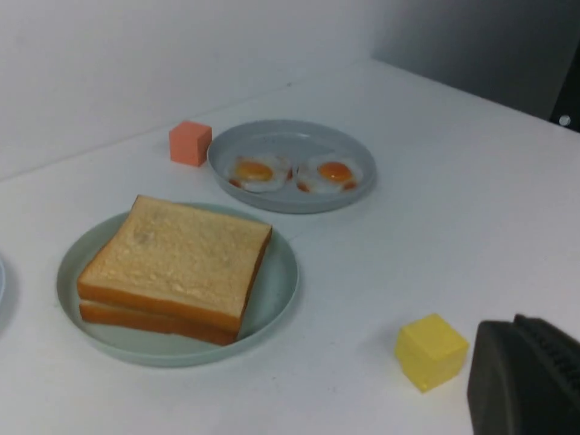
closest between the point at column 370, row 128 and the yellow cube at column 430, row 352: The yellow cube at column 430, row 352
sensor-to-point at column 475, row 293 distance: 468 millimeters
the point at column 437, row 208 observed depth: 578 millimeters
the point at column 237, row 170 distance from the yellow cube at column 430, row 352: 306 millimeters
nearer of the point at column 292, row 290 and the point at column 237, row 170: The point at column 292, row 290
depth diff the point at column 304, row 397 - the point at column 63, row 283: -59 millimeters
